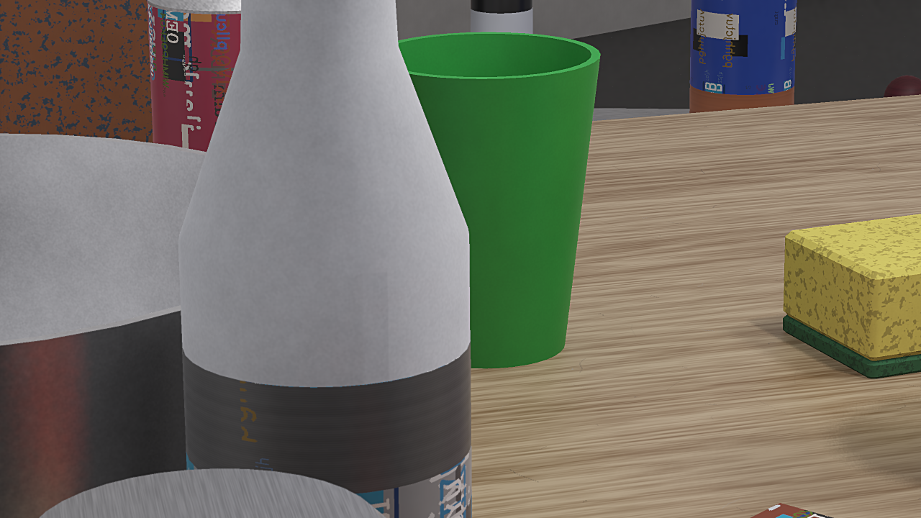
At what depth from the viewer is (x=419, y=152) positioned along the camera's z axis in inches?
20.75

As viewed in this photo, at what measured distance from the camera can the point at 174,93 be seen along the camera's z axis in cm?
83.9

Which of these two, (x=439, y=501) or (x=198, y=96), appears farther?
(x=198, y=96)

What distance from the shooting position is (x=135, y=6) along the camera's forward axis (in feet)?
12.31

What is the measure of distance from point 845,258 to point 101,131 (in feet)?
9.76

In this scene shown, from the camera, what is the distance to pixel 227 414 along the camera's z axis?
0.53 metres

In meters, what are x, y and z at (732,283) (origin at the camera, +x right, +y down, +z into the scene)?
(0.102, 0.009, 0.988)

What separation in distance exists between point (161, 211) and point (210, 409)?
7.67 inches

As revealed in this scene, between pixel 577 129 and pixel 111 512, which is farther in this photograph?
pixel 577 129

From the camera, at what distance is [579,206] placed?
0.90 meters

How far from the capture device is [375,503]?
0.53 metres

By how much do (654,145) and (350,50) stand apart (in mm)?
689

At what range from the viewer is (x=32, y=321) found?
743mm

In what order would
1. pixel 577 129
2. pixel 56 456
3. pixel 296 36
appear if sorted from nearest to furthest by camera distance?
pixel 296 36 → pixel 56 456 → pixel 577 129

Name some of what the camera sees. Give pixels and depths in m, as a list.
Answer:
- cup [512,175]: 0.867 m

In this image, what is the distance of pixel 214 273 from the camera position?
1.716 feet

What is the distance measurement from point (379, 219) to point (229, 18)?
321 millimetres

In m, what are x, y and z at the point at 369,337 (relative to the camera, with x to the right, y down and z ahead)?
(-0.018, 0.016, 0.520)
